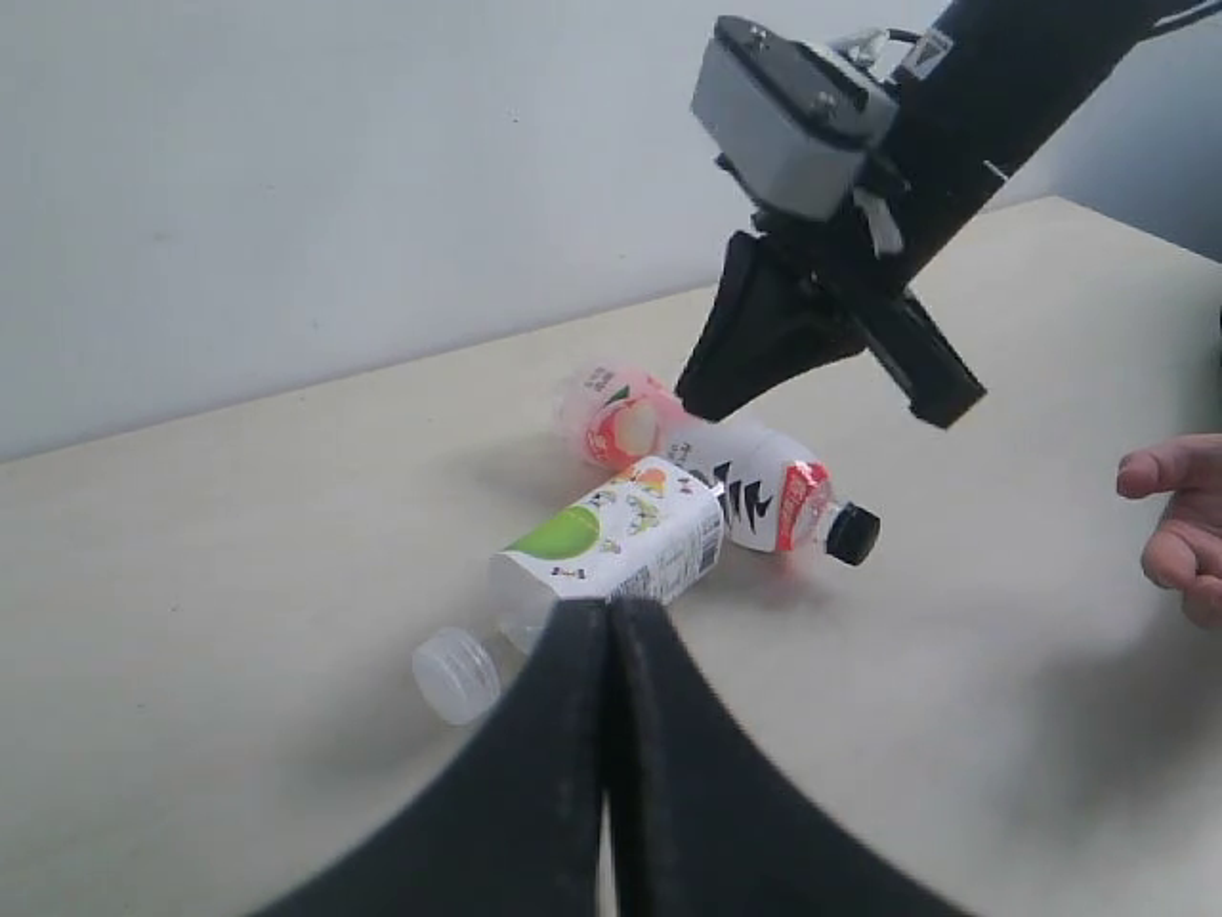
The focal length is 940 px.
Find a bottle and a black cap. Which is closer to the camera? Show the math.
Bottle: at (617, 415), depth ≈ 55.0 cm
Black cap: at (854, 530), depth ≈ 49.9 cm
Compare the depths: 49.9 < 55.0
Closer: black cap
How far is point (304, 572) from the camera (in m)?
0.514
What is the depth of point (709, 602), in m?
0.504
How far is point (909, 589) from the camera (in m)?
0.517
